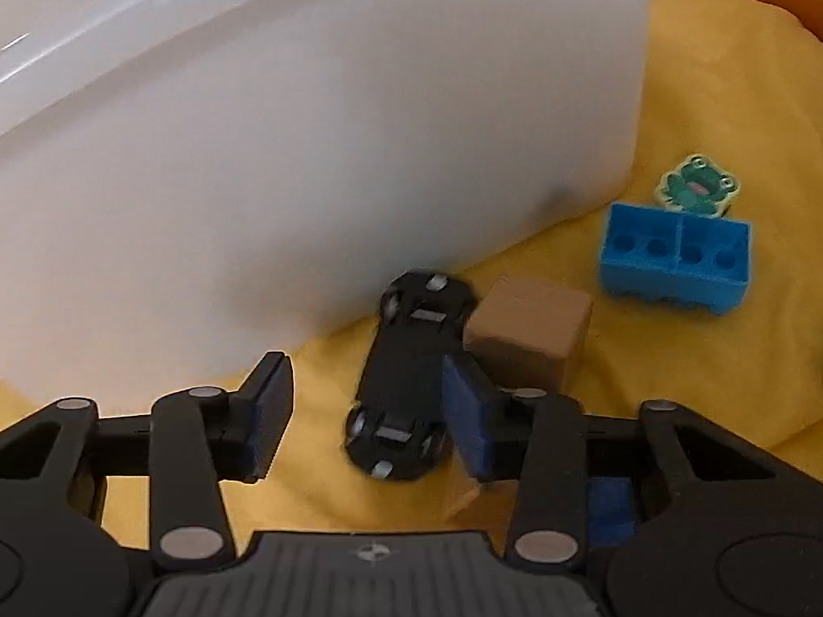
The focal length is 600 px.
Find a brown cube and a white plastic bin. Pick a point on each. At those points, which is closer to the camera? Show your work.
Brown cube: at (526, 332), depth ≈ 14.6 cm
White plastic bin: at (343, 45), depth ≈ 12.4 cm
Compare the depths: 12.4 < 14.6
Closer: white plastic bin
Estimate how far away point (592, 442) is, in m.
0.091
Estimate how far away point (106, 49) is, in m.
0.095
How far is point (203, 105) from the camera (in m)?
0.121
